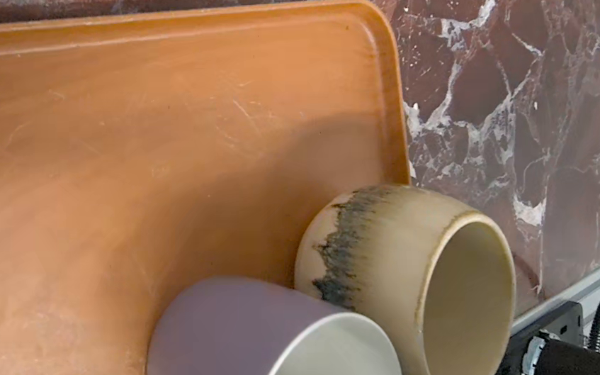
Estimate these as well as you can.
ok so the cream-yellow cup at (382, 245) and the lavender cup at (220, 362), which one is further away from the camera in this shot the cream-yellow cup
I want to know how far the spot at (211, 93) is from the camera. around 247 millimeters
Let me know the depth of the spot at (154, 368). around 223 millimeters
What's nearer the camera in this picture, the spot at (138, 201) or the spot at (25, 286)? the spot at (25, 286)
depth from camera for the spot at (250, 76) around 265 millimeters
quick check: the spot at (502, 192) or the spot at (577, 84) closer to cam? the spot at (502, 192)
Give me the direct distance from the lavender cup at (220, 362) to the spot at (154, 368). around 54 millimeters
